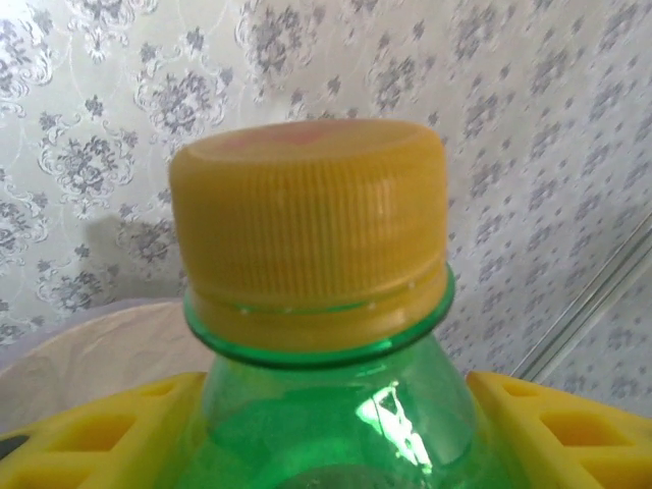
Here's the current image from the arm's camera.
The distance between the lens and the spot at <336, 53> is 32.7cm.
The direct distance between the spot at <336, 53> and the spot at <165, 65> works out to 13.4cm.
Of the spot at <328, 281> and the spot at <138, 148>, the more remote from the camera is the spot at <138, 148>.
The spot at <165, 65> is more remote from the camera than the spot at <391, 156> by 22.3cm.
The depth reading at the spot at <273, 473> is 6.5cm.
